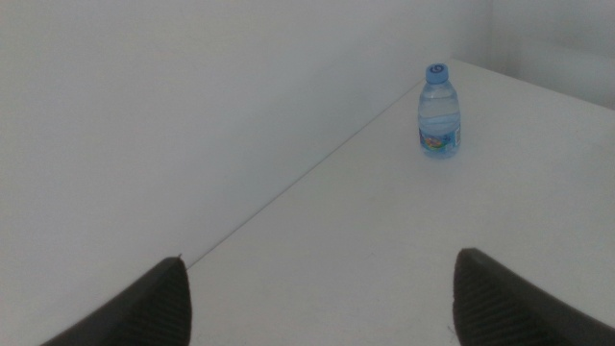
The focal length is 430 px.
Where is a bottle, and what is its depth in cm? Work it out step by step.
Pixel: (438, 104)
Edge pixels: (418, 111), (458, 111)
Span in pixels = 458 - 418 = 40 px
Actual span ≈ 6.1 cm
Distance = focal length * actual span / span in pixels = 430 * 6.1 / 40 = 65.6 cm
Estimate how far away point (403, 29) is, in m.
0.777
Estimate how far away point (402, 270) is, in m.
0.613
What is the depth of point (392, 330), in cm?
56.1
